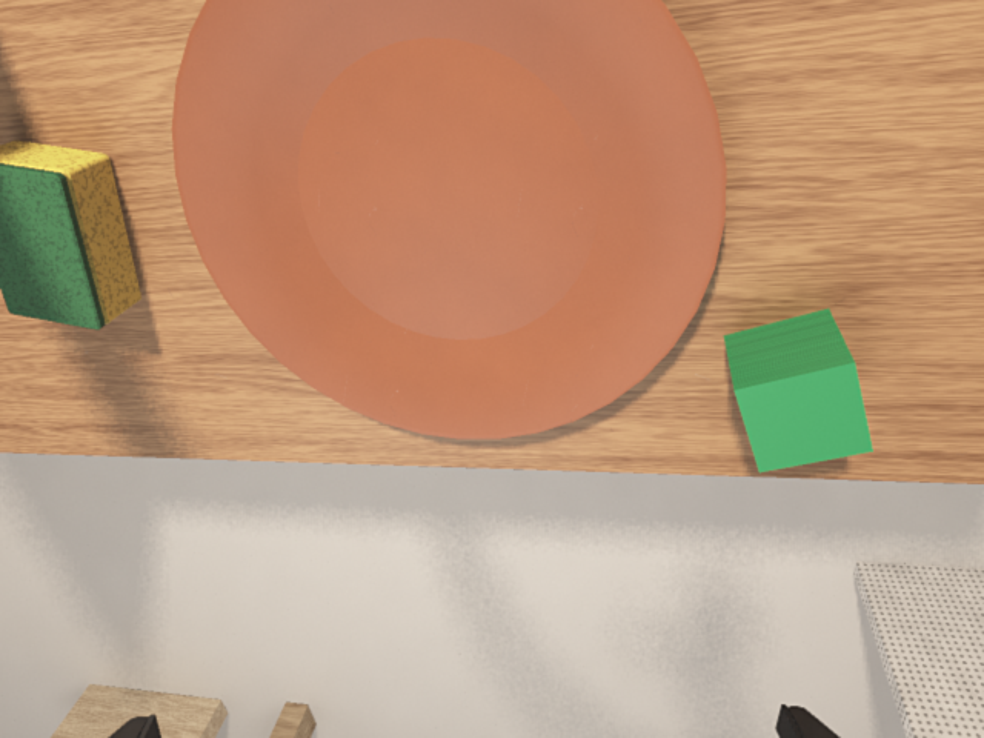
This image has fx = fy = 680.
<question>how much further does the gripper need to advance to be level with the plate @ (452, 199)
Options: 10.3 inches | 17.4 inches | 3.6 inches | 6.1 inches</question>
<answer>10.3 inches</answer>
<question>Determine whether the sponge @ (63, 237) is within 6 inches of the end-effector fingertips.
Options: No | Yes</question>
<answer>No</answer>
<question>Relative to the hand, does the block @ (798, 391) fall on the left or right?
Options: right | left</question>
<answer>right</answer>
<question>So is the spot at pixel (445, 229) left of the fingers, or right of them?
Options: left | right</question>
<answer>left</answer>
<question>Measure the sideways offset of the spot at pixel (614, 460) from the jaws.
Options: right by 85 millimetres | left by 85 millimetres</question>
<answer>right by 85 millimetres</answer>
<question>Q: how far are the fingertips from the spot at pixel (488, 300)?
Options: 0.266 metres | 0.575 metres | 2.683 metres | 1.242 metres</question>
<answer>0.266 metres</answer>
